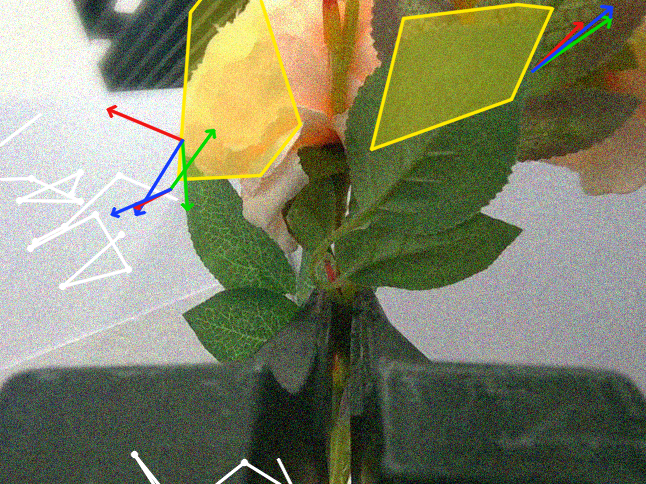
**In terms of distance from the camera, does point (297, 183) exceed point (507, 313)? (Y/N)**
N

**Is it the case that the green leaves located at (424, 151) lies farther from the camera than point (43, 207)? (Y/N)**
N

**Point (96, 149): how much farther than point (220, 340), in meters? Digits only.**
0.571

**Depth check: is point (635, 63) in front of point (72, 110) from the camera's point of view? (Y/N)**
Y

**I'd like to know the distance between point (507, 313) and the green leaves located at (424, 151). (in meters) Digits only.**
0.582

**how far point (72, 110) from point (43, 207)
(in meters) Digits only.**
0.160

